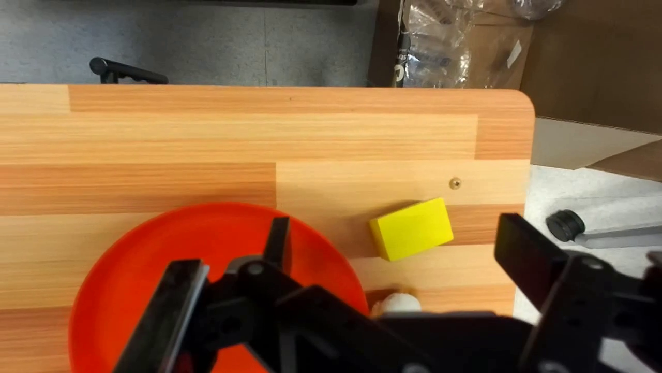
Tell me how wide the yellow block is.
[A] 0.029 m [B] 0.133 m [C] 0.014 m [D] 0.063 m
A

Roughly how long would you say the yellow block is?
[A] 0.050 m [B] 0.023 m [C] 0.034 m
A

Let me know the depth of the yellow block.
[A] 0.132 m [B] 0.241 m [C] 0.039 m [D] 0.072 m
B

